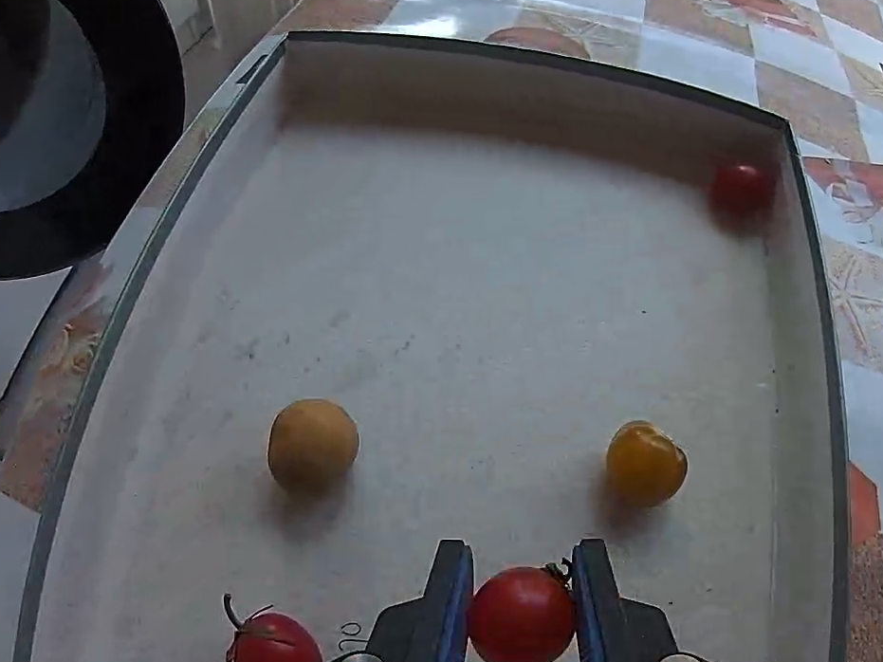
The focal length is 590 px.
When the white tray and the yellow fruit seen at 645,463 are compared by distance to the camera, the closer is the yellow fruit.
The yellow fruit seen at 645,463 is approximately 22 mm in width.
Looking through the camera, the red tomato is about 109 mm away.
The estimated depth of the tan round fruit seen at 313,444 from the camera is 139 mm.
